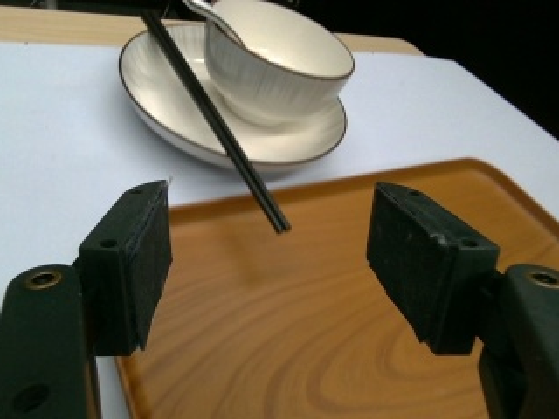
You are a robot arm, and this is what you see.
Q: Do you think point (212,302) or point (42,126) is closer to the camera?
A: point (212,302)
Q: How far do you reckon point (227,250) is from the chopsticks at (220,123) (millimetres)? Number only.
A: 85
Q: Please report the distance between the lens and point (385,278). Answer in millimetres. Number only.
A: 101
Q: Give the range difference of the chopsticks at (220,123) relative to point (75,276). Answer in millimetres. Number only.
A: 178
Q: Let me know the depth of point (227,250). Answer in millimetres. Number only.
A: 219
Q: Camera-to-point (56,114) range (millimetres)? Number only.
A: 248
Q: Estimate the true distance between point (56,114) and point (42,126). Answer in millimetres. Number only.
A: 17
